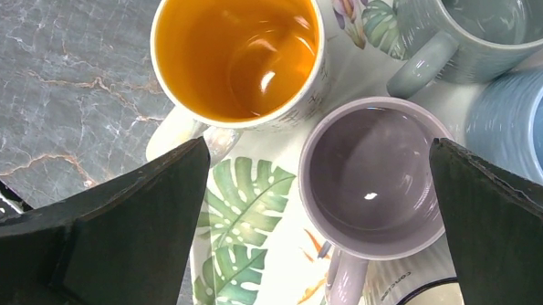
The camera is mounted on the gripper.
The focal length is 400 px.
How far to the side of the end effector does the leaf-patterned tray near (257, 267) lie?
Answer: 0.047 meters left
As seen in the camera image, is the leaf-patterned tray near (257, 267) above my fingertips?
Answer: no
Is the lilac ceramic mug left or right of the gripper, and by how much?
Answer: 0.036 meters right
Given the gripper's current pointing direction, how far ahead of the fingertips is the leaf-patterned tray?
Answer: 0.010 meters
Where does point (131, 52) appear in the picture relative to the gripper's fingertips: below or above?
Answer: above
